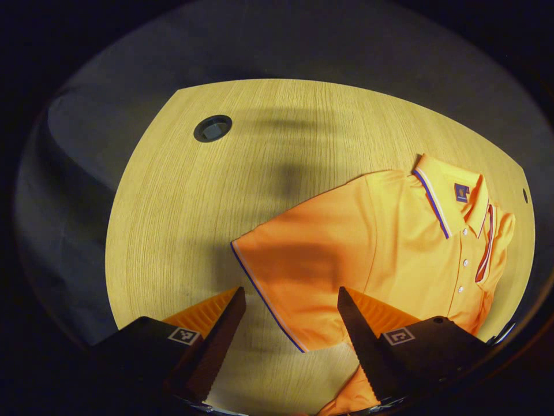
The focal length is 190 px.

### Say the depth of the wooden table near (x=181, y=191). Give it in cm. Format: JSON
{"result_cm": 22.2}

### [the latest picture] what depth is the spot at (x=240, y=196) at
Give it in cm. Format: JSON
{"result_cm": 21.5}

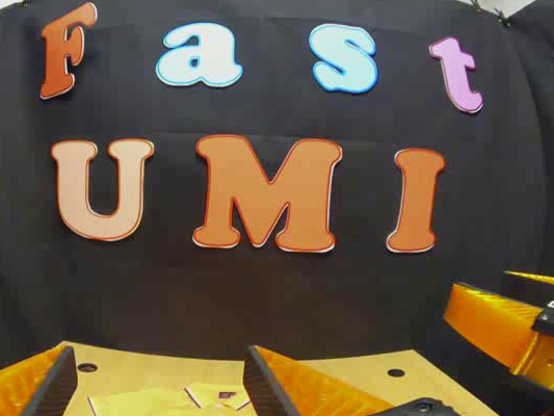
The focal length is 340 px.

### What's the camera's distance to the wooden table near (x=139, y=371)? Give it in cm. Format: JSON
{"result_cm": 77.8}

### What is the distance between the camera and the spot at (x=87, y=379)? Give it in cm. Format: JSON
{"result_cm": 65.9}

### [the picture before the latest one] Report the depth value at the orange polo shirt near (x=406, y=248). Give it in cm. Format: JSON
{"result_cm": 18.4}

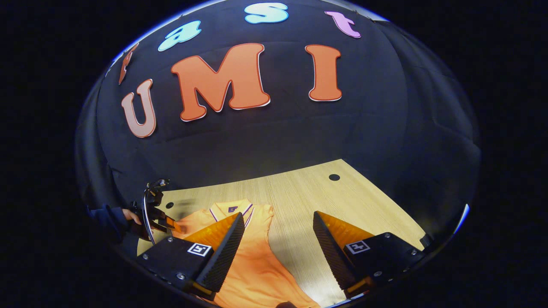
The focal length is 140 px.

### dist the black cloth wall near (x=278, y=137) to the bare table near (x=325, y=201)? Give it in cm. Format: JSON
{"result_cm": 33.9}

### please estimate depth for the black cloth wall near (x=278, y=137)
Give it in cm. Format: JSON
{"result_cm": 56.2}

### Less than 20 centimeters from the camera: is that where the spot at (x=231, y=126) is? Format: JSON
{"result": false}

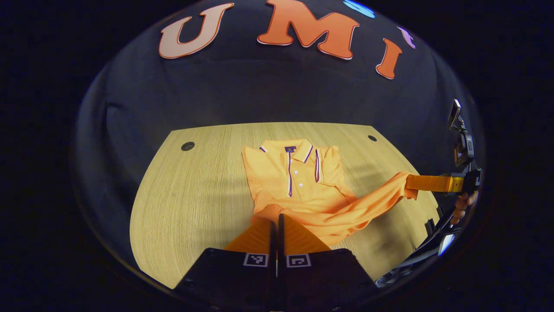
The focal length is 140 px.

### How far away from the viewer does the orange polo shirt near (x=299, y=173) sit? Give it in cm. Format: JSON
{"result_cm": 39.0}

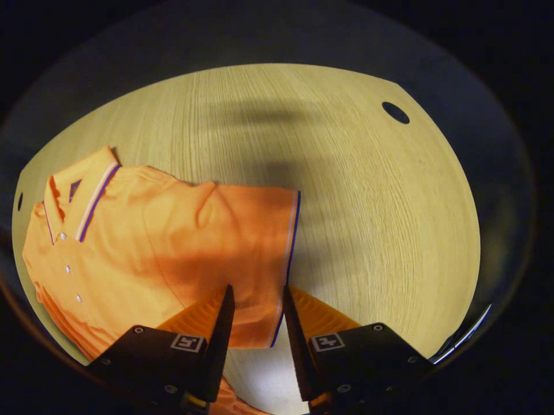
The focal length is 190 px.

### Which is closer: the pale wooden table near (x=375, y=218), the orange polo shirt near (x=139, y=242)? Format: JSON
{"result": "orange polo shirt"}

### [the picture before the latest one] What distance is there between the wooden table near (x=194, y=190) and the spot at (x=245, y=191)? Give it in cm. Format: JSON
{"result_cm": 14.8}

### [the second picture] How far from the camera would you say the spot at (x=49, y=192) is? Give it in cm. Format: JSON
{"result_cm": 82.0}

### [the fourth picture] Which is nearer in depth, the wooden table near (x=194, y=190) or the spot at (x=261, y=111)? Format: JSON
{"result": "wooden table near (x=194, y=190)"}

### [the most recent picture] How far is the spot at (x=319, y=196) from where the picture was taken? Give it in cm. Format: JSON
{"result_cm": 14.2}

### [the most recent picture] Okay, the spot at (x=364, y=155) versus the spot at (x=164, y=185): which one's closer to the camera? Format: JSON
{"result": "spot at (x=164, y=185)"}

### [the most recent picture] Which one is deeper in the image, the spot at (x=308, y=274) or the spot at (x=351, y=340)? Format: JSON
{"result": "spot at (x=308, y=274)"}

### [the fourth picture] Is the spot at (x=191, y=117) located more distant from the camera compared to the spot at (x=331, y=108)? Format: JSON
{"result": false}

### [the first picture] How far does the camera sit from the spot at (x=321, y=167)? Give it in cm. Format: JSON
{"result_cm": 22.0}

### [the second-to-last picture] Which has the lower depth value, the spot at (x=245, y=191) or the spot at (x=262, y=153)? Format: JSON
{"result": "spot at (x=245, y=191)"}

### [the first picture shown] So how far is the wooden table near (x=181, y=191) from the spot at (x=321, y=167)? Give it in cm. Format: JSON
{"result_cm": 18.5}

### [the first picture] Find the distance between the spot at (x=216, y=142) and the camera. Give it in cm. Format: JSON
{"result_cm": 23.9}

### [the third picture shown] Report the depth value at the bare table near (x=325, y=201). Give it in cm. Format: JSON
{"result_cm": 44.6}

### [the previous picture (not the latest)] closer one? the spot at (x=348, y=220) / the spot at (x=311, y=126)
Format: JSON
{"result": "spot at (x=348, y=220)"}

